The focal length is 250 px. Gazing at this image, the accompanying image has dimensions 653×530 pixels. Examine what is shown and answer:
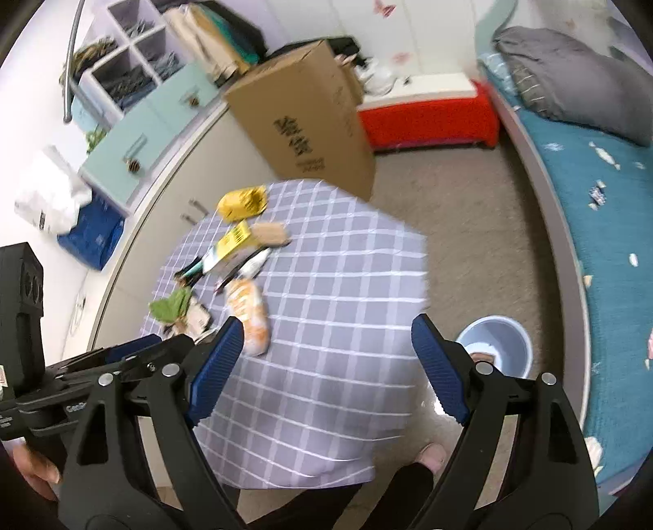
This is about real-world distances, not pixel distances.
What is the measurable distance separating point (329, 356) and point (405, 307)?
106mm

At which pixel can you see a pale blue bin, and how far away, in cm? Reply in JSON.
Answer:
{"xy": [496, 347], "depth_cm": 70.2}

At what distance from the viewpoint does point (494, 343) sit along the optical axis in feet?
2.30

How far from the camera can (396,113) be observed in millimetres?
1168

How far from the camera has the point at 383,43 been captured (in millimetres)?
1078

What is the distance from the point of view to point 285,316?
33.3cm

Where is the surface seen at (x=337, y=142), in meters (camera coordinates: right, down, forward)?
(0.036, -0.486, 1.059)

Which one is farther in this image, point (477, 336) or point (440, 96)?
point (440, 96)

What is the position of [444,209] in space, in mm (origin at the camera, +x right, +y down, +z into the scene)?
(561, -203, 1130)

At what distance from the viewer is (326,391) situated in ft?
0.84

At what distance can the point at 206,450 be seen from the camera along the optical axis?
0.25 meters

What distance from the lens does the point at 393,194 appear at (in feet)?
4.25

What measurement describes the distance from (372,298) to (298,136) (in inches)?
38.05

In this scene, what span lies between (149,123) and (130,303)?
2.215 feet

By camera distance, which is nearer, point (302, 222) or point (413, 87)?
point (302, 222)

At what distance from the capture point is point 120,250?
0.60 m

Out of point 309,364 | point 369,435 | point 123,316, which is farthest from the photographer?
point 123,316

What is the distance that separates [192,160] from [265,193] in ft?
1.91

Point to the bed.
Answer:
[604,196]
